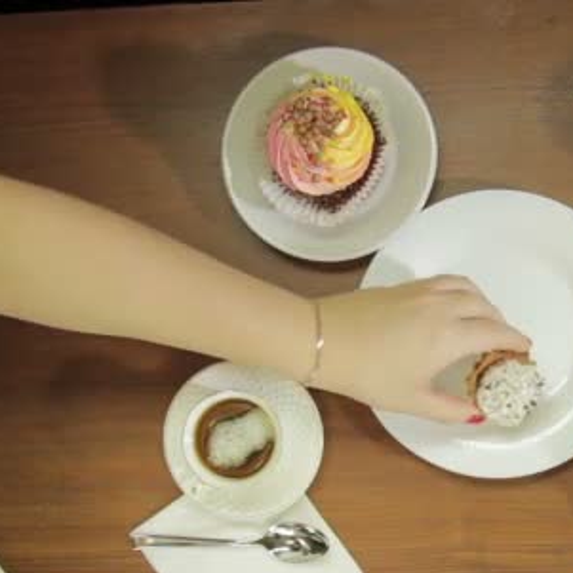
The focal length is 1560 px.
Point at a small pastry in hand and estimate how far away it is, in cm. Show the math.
Position in the image: (505, 387)
Edge pixels: (492, 351), (520, 421)
Size in pixels = sqrt((520 - 492)^2 + (421 - 351)^2) = 75 px
True size: about 5.1 cm
Distance = focal length * true size / size in pixels = 1560 * 5.1 / 75 = 106.1 cm
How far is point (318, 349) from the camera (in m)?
1.04
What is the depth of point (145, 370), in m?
1.10
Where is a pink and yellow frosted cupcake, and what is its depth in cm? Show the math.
Position in the image: (324, 151)
Edge pixels: (313, 223), (335, 79)
Size in pixels = sqrt((335 - 313)^2 + (223 - 79)^2) = 146 px
True size: about 10.0 cm
Distance = focal length * true size / size in pixels = 1560 * 10.0 / 146 = 106.8 cm
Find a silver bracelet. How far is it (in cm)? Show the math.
Position in the image: (318, 345)
Edge pixels: (309, 385), (318, 301)
Size in pixels = sqrt((318 - 309)^2 + (385 - 301)^2) = 84 px
True size: about 5.7 cm
Distance = focal length * true size / size in pixels = 1560 * 5.7 / 84 = 105.9 cm
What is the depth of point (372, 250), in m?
1.09
